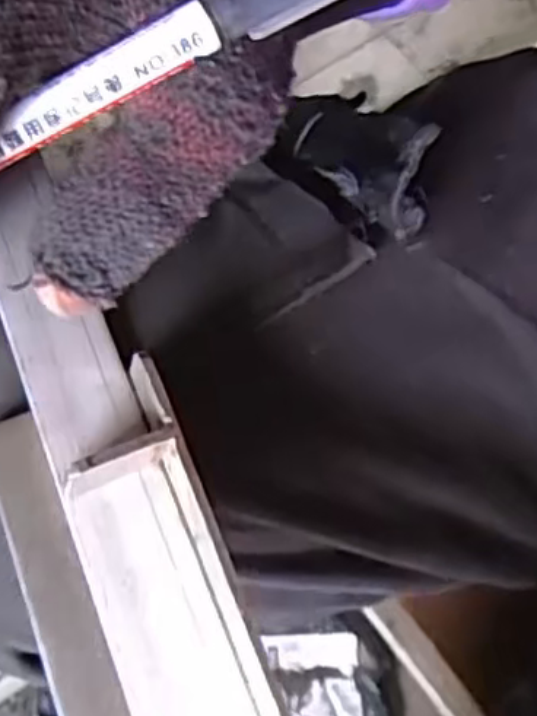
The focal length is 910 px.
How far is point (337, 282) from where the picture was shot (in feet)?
0.848

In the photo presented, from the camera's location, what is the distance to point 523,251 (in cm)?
27.7

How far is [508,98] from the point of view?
32.5cm

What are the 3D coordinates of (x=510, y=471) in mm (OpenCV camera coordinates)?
(73, 32, 309)

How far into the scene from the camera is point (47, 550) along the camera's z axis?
220 mm

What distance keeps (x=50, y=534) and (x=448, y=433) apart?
0.123 metres

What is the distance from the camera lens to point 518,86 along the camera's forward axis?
1.082 ft

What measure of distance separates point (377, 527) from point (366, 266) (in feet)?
0.244

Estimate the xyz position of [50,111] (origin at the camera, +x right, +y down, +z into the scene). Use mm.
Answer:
(-44, -50, 178)

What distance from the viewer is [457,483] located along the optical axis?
29.7cm

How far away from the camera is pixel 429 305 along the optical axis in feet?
0.886

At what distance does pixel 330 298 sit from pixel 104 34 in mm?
104

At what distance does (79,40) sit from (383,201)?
4.70 inches

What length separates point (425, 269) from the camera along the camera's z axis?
0.271 meters

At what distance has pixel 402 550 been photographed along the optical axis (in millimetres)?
290

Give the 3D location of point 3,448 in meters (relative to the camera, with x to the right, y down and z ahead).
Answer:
(-0.065, 0.022, 0.226)

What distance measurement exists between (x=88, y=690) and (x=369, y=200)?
15.0cm
